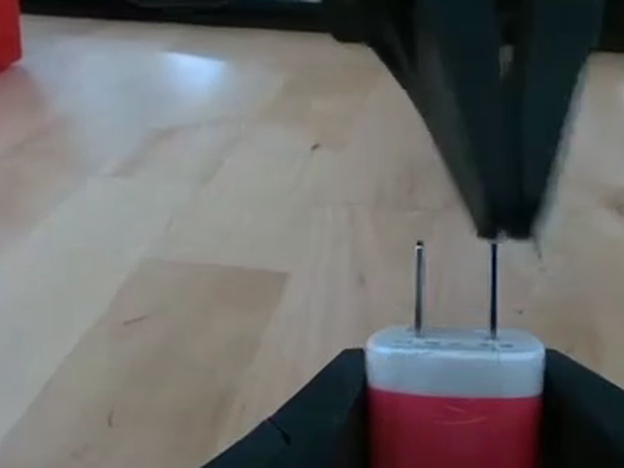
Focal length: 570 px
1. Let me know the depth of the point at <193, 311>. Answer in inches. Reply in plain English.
The distance from the camera to the point at <193, 311> is 6.6 inches.
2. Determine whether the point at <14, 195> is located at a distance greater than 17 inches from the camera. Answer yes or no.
No
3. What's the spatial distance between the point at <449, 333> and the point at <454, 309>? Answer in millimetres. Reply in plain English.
A string stretched from the point at <449, 333> to the point at <454, 309> would measure 71 millimetres.
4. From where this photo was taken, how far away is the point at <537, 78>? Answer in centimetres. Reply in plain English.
The distance between the lens and the point at <537, 78> is 7.6 centimetres.
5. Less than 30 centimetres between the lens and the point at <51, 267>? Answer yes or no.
Yes
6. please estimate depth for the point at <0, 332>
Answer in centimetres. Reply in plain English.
The camera is separated from the point at <0, 332> by 16.5 centimetres.
